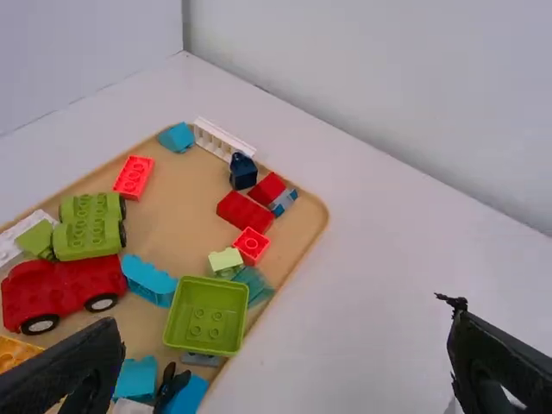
distance gripper fingertips→the red car located at (62,293)? Roughly is fine.
280 mm
